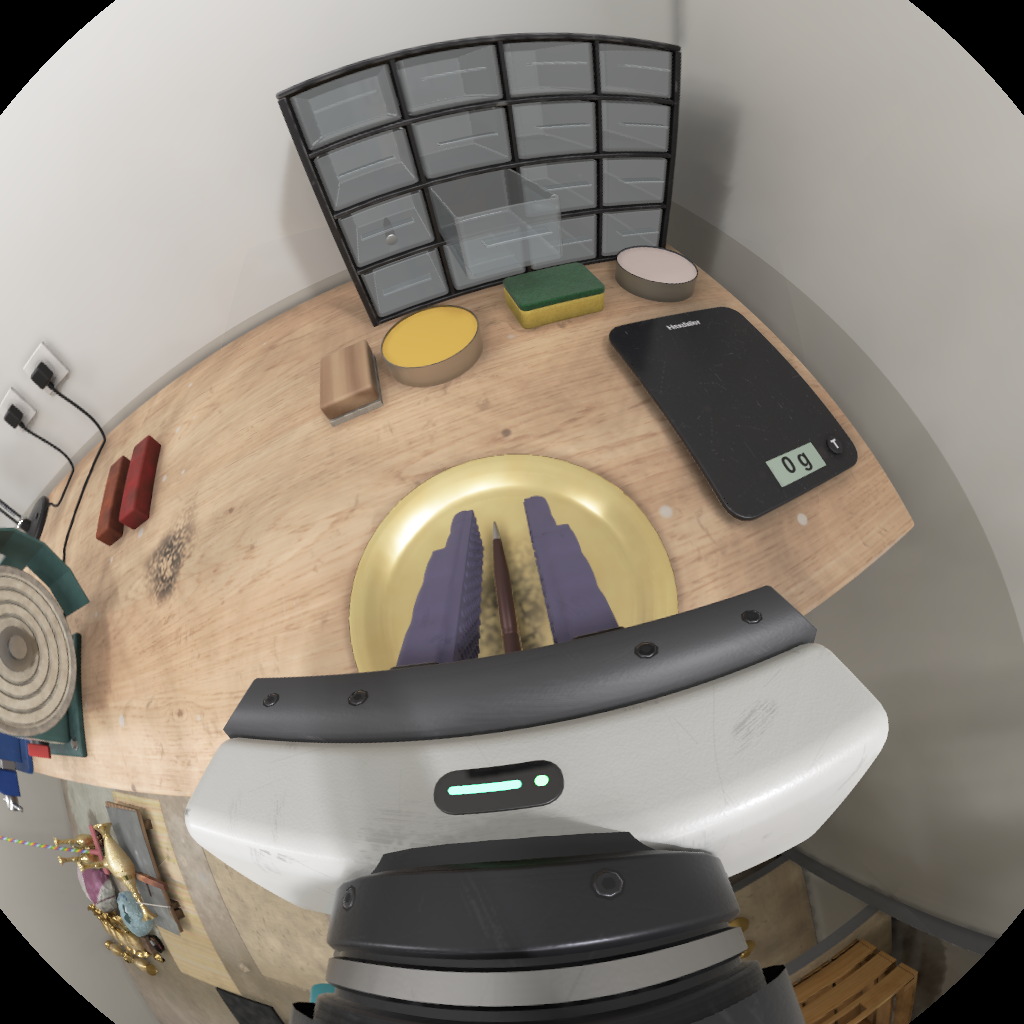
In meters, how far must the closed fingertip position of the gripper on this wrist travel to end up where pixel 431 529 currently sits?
0.092

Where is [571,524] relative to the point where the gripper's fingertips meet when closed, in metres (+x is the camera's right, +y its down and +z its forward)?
(0.046, 0.002, 0.063)

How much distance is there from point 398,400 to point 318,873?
1.177ft

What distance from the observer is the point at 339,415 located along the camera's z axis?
1.098 feet

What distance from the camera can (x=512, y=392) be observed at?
334 mm

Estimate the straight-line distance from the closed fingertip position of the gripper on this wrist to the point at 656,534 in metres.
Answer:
0.109

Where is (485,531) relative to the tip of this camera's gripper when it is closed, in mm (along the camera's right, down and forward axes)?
(-14, 7, 68)

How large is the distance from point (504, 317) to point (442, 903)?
1.438 feet

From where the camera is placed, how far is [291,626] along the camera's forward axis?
0.857 ft

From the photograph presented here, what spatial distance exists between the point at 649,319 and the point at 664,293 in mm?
69

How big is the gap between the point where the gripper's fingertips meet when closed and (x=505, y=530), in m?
0.067

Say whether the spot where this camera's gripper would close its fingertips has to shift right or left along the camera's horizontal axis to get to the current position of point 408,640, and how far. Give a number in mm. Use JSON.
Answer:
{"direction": "left", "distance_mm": 25}

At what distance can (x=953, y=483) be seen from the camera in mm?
223

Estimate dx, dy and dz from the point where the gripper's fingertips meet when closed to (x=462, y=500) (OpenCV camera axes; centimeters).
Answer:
(-3.2, -1.5, 8.1)

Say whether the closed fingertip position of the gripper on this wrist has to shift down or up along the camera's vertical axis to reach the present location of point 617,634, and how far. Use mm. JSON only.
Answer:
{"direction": "down", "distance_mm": 18}

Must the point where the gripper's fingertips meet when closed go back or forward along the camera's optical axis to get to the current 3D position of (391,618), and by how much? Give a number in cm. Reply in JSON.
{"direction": "forward", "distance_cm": 4.7}

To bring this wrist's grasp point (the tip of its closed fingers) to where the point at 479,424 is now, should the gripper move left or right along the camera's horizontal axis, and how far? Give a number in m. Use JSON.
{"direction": "left", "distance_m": 0.023}

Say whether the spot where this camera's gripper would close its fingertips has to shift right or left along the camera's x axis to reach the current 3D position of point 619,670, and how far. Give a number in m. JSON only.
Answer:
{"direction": "right", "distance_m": 0.024}

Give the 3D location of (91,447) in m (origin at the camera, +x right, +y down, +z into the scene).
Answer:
(-0.858, -0.132, 0.453)

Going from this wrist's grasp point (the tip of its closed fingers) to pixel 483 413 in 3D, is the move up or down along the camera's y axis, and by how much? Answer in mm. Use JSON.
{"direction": "up", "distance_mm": 91}
